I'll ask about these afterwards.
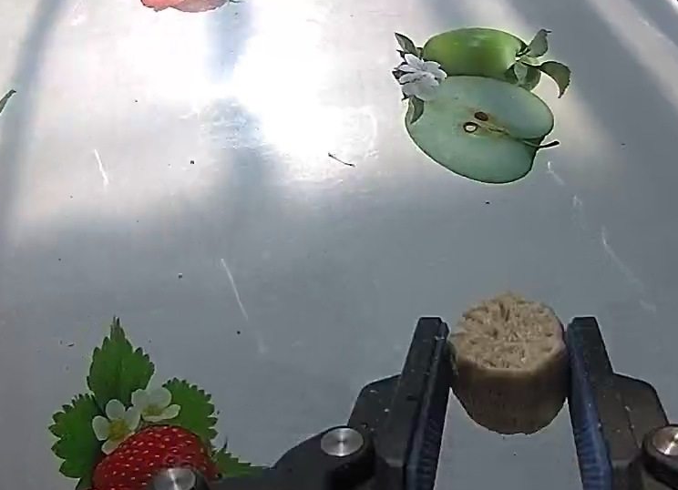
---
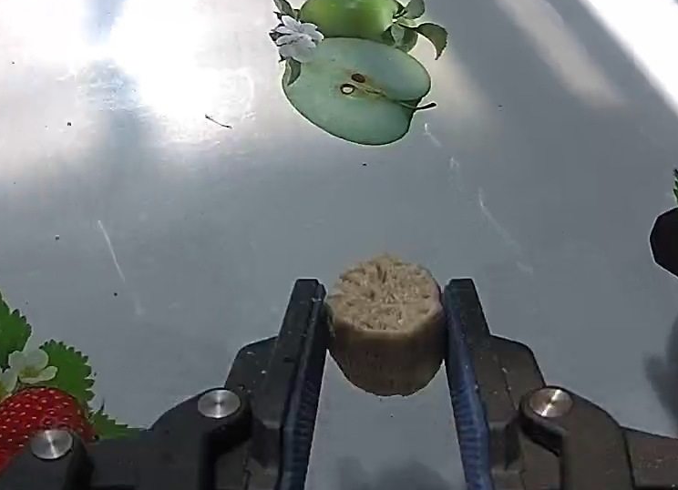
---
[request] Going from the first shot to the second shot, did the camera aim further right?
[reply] Yes.
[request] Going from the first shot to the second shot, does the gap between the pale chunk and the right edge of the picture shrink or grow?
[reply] Grow.
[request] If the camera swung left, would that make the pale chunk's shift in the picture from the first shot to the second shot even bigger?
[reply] No.
